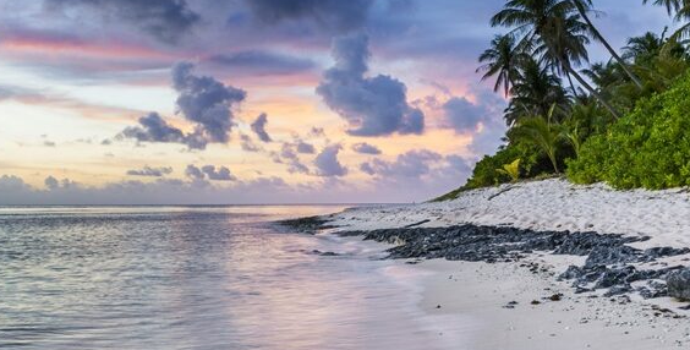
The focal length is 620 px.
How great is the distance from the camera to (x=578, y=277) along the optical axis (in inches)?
332

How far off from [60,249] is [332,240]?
34.3 ft

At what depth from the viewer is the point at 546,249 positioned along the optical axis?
1194 cm

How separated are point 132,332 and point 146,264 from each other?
9.77 meters

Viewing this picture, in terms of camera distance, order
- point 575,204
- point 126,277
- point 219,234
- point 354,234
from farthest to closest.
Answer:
point 219,234 > point 354,234 > point 575,204 > point 126,277

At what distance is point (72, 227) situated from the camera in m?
47.2

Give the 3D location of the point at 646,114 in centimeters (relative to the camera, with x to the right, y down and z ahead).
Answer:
(1064, -213, 2132)

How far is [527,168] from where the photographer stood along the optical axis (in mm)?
37608

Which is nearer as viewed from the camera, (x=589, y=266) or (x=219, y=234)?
(x=589, y=266)

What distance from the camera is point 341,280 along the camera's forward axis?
12.0 metres

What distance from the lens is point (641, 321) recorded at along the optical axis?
5653 mm

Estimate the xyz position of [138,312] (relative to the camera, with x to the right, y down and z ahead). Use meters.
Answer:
(-3.06, 2.05, 9.49)

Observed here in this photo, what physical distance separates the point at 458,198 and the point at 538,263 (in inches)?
1159

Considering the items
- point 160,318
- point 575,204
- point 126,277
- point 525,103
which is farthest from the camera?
point 525,103

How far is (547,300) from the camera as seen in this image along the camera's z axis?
7.35 m

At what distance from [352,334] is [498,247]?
7.31 meters

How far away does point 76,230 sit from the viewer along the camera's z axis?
1617 inches

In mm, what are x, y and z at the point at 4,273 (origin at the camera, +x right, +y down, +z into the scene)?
(-8409, 2438, 15962)

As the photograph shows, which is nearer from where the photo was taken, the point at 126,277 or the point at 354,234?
the point at 126,277

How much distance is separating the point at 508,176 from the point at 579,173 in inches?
583

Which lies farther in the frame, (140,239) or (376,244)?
(140,239)

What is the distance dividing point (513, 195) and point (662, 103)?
31.7 ft

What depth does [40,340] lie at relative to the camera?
7678mm
